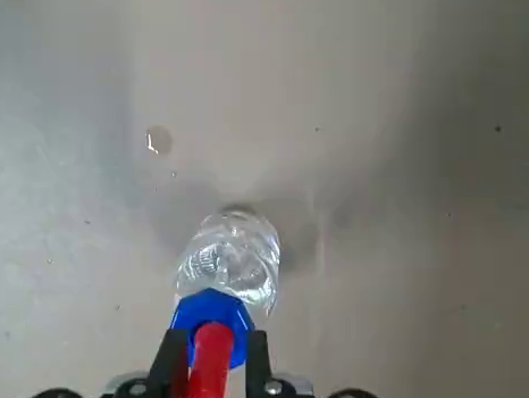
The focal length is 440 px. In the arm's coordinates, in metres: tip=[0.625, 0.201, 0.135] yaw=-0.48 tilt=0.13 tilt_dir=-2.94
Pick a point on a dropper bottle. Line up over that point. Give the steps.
Dropper bottle: at (224, 258)
Going straight down, the gripper lands at: (218, 351)
Gap right in the image ≈ -0.007 m
Gap up in the image ≈ 0.013 m
Image right, in the arm's axes = (cos(yaw), sin(yaw)) = (cos(-0.48), sin(-0.48)) = (0.887, -0.462)
Image up, in the arm's axes = (-sin(yaw), cos(yaw)) = (0.462, 0.887)
Move = gap right * image right + gap up * image up = -0.007 * (0.887, -0.462) + 0.013 * (0.462, 0.887) = (0.000, 0.015) m
Target = tip + move = (0.625, 0.201) + (0.000, 0.015) = (0.625, 0.216) m
Length of the move = sqrt(0.000^2 + 0.015^2) = 0.015 m
Lined up before moving (within 0.02 m)? 0.015 < 0.02, so yes
